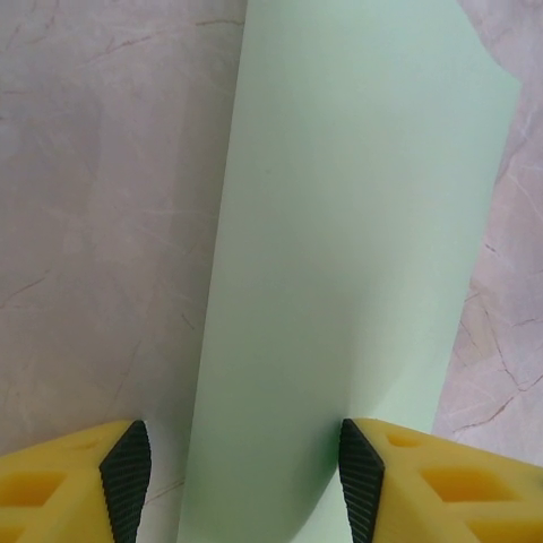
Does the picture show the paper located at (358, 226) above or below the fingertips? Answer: Above.
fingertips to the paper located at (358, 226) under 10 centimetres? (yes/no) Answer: Yes.
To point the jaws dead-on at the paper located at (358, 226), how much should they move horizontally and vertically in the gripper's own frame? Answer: Right: 2.7 centimetres, up: 3.7 centimetres.
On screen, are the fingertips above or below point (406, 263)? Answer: Below.
